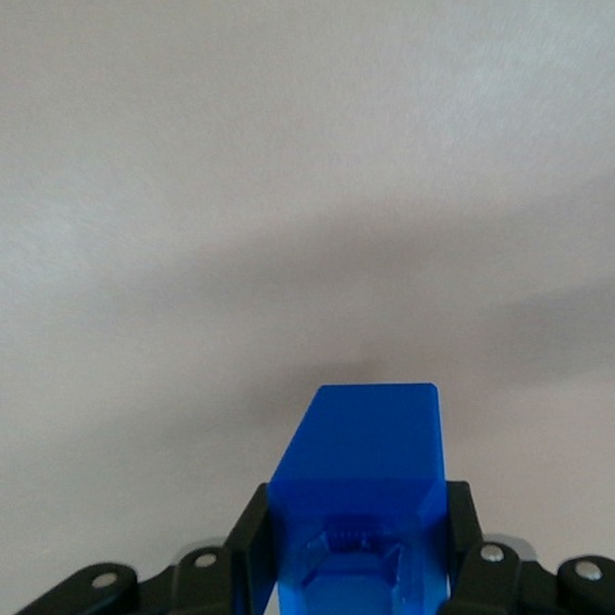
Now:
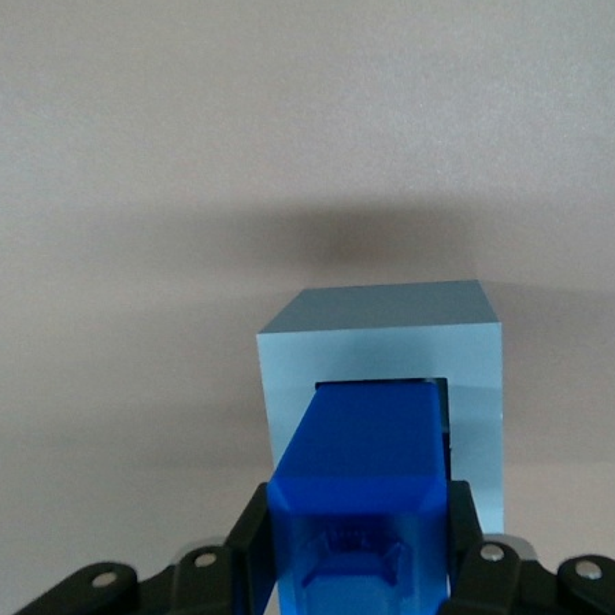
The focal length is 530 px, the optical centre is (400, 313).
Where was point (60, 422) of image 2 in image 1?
[446, 356]
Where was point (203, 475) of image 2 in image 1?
[603, 376]
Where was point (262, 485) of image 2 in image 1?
on the gripper
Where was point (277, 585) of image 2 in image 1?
on the gripper
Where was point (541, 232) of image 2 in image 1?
out of view
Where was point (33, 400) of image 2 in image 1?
[415, 340]
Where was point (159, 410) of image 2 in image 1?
[550, 316]
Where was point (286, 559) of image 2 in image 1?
on the gripper
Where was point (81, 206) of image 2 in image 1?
[446, 114]
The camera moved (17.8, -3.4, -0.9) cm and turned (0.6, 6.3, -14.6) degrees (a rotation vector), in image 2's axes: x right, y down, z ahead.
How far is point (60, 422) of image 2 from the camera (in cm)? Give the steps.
In image 1: (446, 356)
Lens distortion: small
With the camera's turn undone = (446, 356) rotated by (-0.6, -6.3, 14.6) degrees = (375, 364)
Disparity in x = 375 - 60 = 315 px
Pixels from centre = 375 - 400 = -25 px
Depth = (focal length · move right - pixels from centre · move ahead) / disparity = (530 · 17.8 - (-25) · (-0.9)) / 315 = (9434 - 22.5) / 315 = 9411.5 / 315 = 29.9 cm
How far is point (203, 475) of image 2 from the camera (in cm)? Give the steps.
In image 1: (603, 376)
Lens distortion: small
With the camera's turn undone = (603, 376) rotated by (-0.6, -6.3, 14.6) degrees = (517, 420)
Disparity in x = 517 - 203 = 314 px
Pixels from centre = 517 - 400 = 117 px
Depth = (focal length · move right - pixels from centre · move ahead) / disparity = (530 · 17.8 - 117 · (-0.9)) / 314 = (9434 - (-105.3)) / 314 = 9539.3 / 314 = 30.4 cm
